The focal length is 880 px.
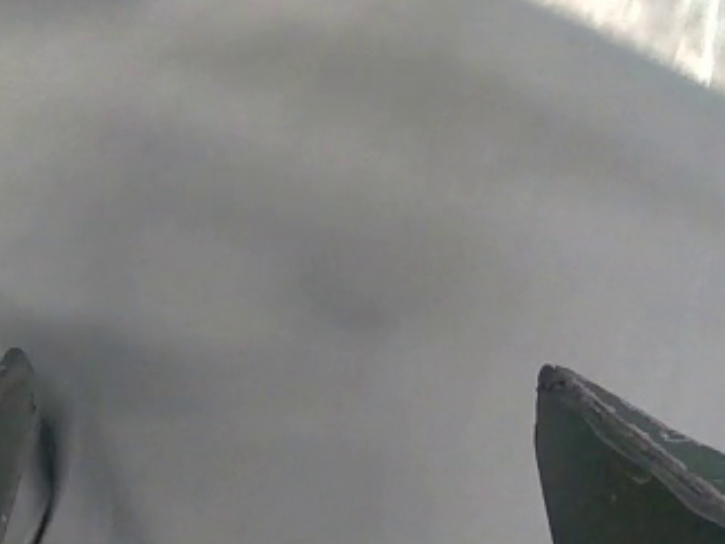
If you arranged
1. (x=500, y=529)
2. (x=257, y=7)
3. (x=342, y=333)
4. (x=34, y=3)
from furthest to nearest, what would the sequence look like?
(x=500, y=529)
(x=342, y=333)
(x=257, y=7)
(x=34, y=3)

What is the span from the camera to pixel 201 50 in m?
0.213

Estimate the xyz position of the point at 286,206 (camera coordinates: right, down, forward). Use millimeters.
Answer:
(-20, -17, 229)

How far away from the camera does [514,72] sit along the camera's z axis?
9.92 inches

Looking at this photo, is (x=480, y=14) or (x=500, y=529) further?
(x=500, y=529)

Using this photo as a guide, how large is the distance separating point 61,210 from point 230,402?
6.7cm

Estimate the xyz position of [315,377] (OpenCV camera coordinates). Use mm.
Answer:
(-13, 29, 240)

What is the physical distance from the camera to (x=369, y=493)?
253 mm

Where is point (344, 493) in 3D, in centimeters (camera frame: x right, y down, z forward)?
(-0.5, 6.4, 25.0)

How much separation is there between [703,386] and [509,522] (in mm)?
85

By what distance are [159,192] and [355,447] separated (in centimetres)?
9.1

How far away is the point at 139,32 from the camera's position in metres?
0.206

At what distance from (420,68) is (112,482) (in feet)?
0.449

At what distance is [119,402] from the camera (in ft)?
0.715

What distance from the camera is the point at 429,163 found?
24.5 cm

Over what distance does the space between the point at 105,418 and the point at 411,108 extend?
115mm

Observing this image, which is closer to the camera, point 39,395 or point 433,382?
point 39,395

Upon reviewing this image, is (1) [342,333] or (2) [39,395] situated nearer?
(2) [39,395]

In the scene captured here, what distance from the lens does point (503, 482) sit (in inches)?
10.75

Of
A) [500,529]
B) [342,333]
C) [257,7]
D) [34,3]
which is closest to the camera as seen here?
[34,3]

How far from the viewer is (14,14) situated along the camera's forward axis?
0.637 feet

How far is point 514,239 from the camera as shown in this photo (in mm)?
261

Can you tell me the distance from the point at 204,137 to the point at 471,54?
0.263 ft
